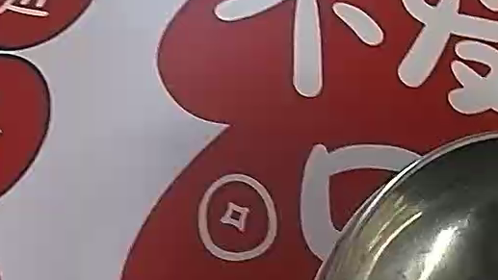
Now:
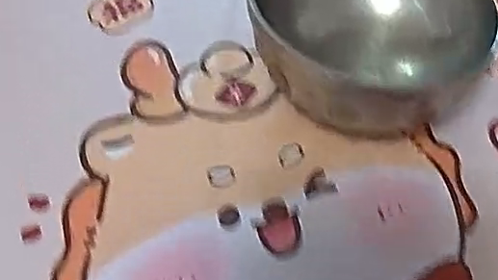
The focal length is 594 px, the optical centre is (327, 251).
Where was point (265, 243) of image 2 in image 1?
out of view
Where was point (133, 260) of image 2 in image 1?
out of view
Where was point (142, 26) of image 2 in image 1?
out of view
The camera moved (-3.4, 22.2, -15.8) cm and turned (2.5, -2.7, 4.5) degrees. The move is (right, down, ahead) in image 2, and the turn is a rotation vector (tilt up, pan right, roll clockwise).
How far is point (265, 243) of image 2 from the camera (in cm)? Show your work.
Match in image 1: out of view, so can't triangulate
Depth by eye ≈ 23.9 cm
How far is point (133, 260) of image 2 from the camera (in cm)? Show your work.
Match in image 1: out of view, so can't triangulate
Depth by eye ≈ 22.7 cm
